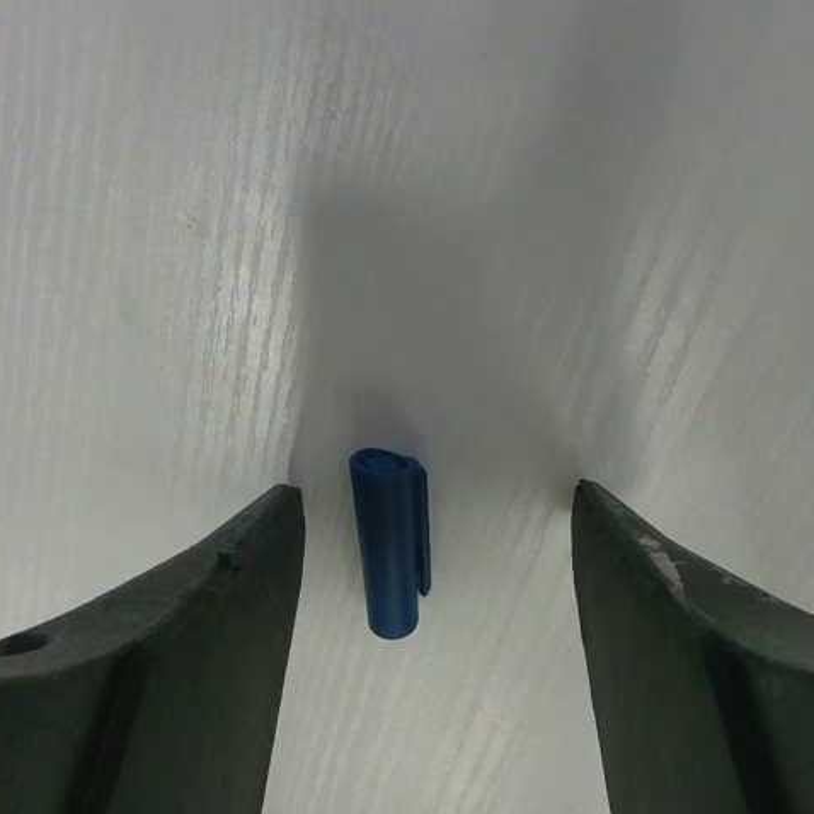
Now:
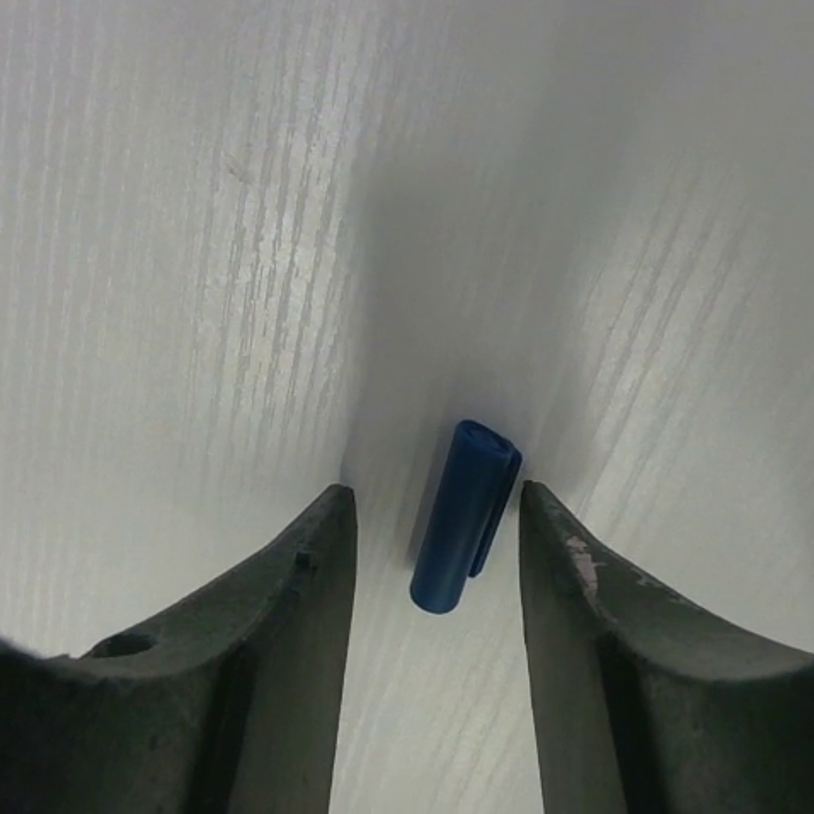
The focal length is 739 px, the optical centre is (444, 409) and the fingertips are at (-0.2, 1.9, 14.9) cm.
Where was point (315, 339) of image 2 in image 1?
[274, 383]
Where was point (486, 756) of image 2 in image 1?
[452, 787]
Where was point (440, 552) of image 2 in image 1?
[377, 574]
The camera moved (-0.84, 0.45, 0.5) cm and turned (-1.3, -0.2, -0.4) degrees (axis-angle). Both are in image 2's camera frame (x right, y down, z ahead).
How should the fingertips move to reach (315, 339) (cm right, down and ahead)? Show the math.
Match in image 1: (274, 383)
Lens distortion: small
With the camera's turn undone = (274, 383) rotated by (1.3, 0.2, 0.4) degrees = (277, 365)
Shift in x = 277 - 315 = -38 px
Pixels from centre = 277 - 444 = -167 px
Depth = (focal length * move right - pixels from centre * move ahead) / shift = (739 * (-0.84) - (-167) * 0.5) / (-38) = (-620.76 - (-83.5)) / (-38) = -537.26 / (-38) = 14.1 cm
Right of the camera = (x - centre x) * depth / focal length = (315 - 444) * 14.1 / 739 = -2.5 cm
Down from the camera = (y - centre y) * depth / focal length = (339 - 409) * 14.1 / 739 = -1.3 cm
Offset = (right, down, depth) - fingertips = (-2.5, -1.3, 14.1) - (-0.2, 1.9, 14.9) = (-2.3, -3.2, -0.8) cm
If I closed now, would that point be between the fingertips? no
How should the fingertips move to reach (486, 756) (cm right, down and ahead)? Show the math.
Match in image 1: (452, 787)
Lens distortion: small
With the camera's turn undone = (452, 787) rotated by (1.3, 0.2, 0.4) degrees = (452, 766)
Shift in x = 452 - 486 = -34 px
Pixels from centre = 452 - 444 = 8 px
Depth = (focal length * move right - pixels from centre * move ahead) / shift = (739 * (-0.84) - 8 * 0.5) / (-34) = (-620.76 - 4) / (-34) = -624.76 / (-34) = 18.4 cm
Right of the camera = (x - centre x) * depth / focal length = (486 - 444) * 18.4 / 739 = 1.0 cm
Down from the camera = (y - centre y) * depth / focal length = (756 - 409) * 18.4 / 739 = 8.6 cm
Offset = (right, down, depth) - fingertips = (1.0, 8.6, 18.4) - (-0.2, 1.9, 14.9) = (1.2, 6.7, 3.5) cm
If I closed now, would that point be between the fingertips? no
